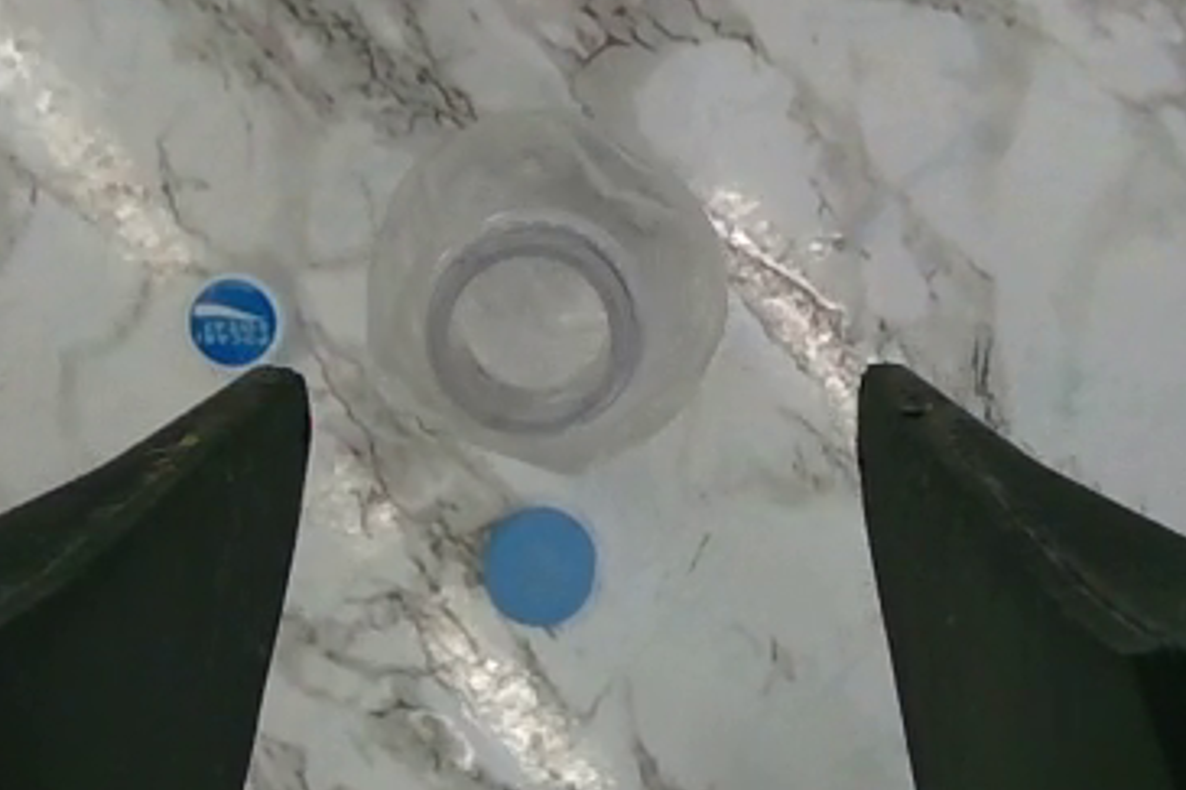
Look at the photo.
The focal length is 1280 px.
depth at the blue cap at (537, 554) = 0.366 m
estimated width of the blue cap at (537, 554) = 0.031 m
